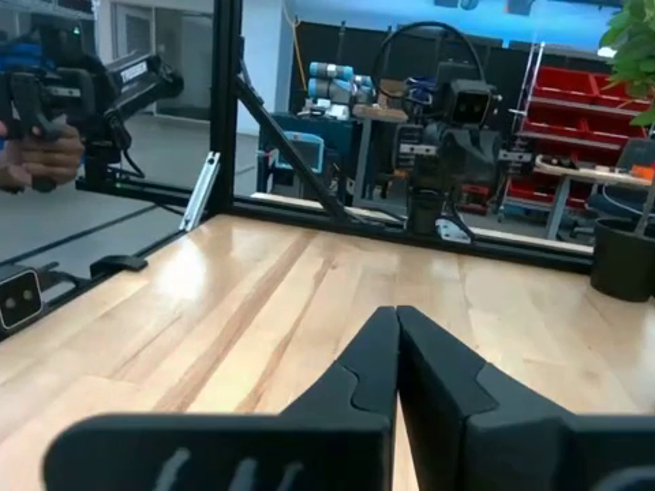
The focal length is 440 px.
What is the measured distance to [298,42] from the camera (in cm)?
447.3

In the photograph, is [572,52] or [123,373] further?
[572,52]

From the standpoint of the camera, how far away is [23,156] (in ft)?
1.812

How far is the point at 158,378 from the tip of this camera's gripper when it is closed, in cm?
30.9

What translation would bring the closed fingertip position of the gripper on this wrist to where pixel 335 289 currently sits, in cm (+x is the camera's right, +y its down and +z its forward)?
(-0.6, 3.6, 44.7)

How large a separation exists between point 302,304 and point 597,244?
458mm

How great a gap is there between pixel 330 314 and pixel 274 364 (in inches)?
4.49

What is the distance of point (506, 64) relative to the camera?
425.4cm

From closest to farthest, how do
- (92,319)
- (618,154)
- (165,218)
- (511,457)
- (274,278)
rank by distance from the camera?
1. (511,457)
2. (92,319)
3. (274,278)
4. (165,218)
5. (618,154)

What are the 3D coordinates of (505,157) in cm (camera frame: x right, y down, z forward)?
(22.9, -11.3, 55.6)

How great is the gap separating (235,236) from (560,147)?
391.4 centimetres

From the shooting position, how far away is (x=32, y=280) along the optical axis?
0.408 m

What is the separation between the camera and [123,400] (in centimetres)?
33.3

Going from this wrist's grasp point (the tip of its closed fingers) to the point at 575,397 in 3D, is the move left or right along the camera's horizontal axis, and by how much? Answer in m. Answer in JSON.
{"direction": "right", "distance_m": 0.211}

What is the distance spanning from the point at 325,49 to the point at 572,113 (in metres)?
2.436

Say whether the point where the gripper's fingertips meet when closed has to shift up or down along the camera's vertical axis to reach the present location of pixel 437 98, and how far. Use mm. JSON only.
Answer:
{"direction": "up", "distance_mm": 219}

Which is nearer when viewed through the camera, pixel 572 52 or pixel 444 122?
pixel 444 122

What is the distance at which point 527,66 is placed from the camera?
164.24 inches

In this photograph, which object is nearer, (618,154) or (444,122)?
(444,122)

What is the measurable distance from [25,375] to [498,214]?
3.764 meters

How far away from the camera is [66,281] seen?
47.1 cm

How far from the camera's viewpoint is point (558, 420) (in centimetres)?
3.5

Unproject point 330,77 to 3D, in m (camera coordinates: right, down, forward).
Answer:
(0.024, -1.034, 2.715)

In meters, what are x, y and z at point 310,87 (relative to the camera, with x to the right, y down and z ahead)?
(-0.104, -0.989, 2.784)

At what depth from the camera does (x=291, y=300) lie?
1.688ft

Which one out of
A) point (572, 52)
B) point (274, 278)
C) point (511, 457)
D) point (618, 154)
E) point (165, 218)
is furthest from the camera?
point (572, 52)

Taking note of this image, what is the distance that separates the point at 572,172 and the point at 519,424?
137.77 inches
